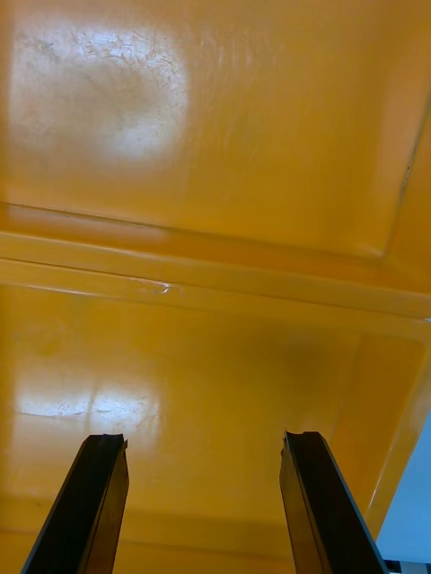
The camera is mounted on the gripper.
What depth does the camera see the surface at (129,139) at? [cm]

The camera is 23.6 cm from the surface at (129,139).

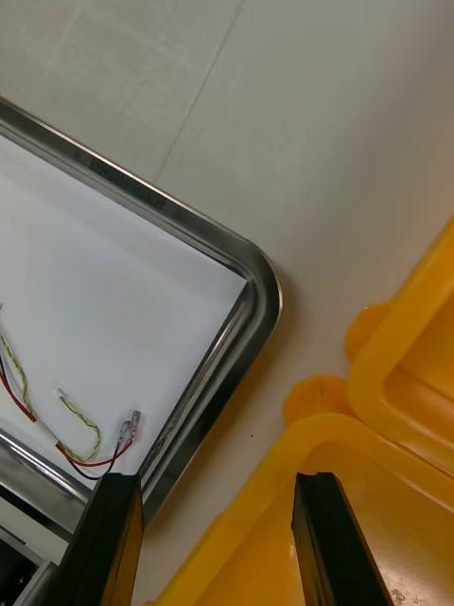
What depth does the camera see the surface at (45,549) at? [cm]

The camera is 32.4 cm from the surface at (45,549).

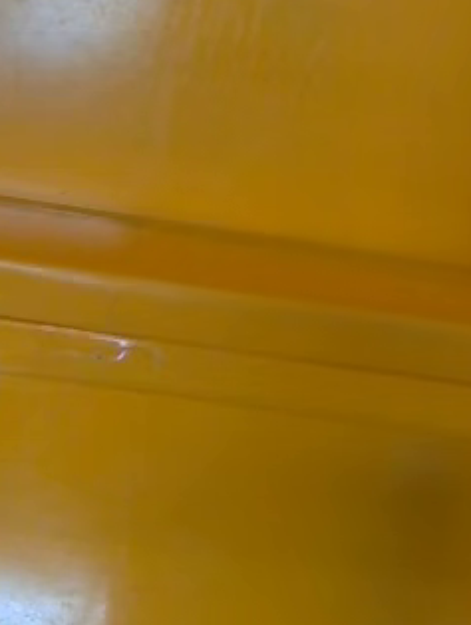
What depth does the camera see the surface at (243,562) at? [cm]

The camera is 28.6 cm from the surface at (243,562).

